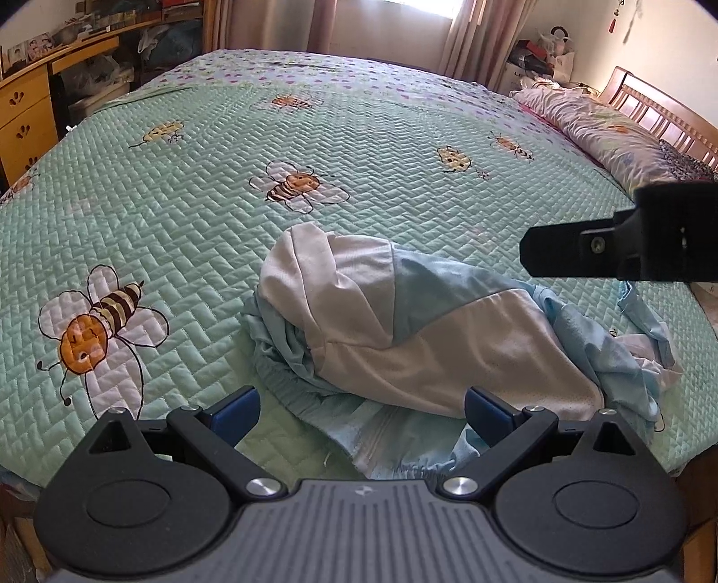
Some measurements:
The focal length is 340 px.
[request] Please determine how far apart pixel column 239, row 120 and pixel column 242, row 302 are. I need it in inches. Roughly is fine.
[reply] Straight-line distance, pixel column 239, row 120 to pixel column 242, row 302: 19 inches.
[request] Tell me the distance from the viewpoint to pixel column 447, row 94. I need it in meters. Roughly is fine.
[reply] From the lens, pixel column 447, row 94 is about 1.03 meters away.
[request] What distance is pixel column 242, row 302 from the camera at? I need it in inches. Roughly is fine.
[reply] Measured from the camera, pixel column 242, row 302 is 12 inches away.
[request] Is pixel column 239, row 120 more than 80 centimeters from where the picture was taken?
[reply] no
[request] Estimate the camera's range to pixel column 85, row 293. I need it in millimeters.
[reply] Pixel column 85, row 293 is at a depth of 259 millimeters.
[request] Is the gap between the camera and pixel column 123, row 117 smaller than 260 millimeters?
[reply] no
